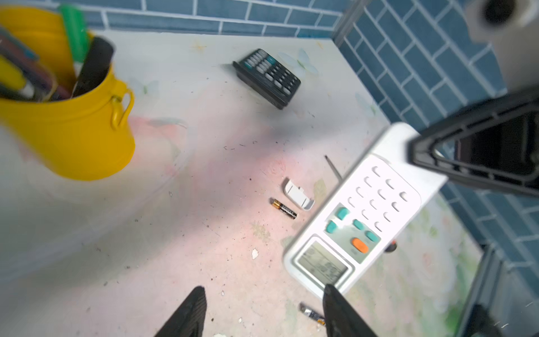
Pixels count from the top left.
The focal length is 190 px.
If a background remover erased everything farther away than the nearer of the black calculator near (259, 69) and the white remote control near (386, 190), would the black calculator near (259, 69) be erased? Yes.
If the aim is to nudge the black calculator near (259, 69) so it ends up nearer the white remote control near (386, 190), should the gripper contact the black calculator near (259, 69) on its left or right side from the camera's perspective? Left.
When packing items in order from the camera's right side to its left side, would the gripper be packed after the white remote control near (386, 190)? Yes.
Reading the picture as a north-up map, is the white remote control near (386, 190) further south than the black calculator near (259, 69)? Yes.
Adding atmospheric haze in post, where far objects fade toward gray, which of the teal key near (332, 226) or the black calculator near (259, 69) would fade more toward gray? The black calculator.
